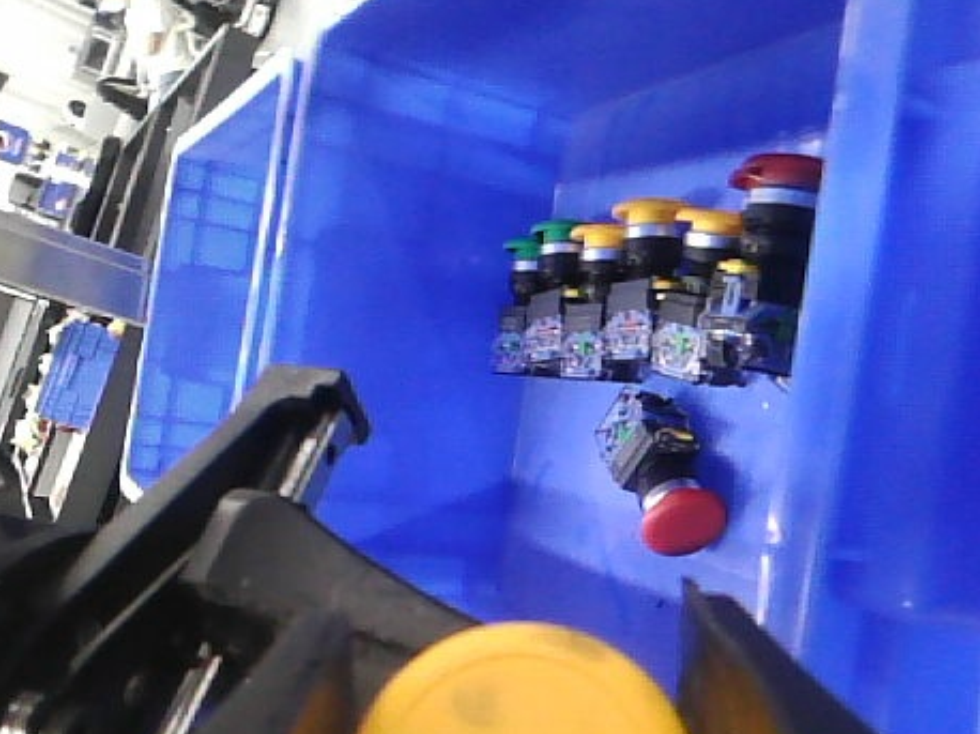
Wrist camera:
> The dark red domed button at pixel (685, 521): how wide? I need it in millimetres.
34mm.
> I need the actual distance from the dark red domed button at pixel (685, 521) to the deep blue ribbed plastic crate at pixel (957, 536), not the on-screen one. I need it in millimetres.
243mm.
